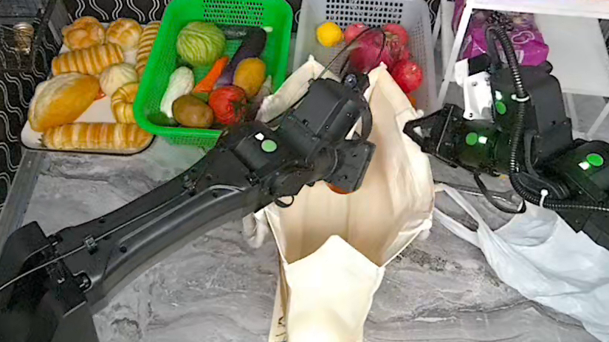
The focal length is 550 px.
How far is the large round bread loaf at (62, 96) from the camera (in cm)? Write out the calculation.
Opposite edges: (29, 113), (95, 80)
Real size ≈ 13.5 cm
Apparent size = √((95 - 29)² + (113 - 80)²) = 74 px
Depth = focal length · real size / apparent size = 550 · 13.5 / 74 = 100.3 cm
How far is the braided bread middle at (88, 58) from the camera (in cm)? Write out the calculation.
Opposite edges: (53, 64), (124, 53)
Real size ≈ 14.1 cm
Apparent size = √((124 - 53)² + (64 - 53)²) = 72 px
Depth = focal length · real size / apparent size = 550 · 14.1 / 72 = 107.7 cm
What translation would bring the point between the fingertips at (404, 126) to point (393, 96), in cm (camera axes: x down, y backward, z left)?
-4.2, -2.7, 1.0
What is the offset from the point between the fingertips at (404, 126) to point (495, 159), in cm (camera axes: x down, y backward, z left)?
2.9, 14.1, -7.7
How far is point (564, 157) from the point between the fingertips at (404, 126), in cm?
24.3
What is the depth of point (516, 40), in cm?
91.1
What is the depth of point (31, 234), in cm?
44.7
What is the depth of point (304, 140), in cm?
58.9
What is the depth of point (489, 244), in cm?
87.1
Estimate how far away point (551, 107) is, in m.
0.562
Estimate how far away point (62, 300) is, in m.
0.414
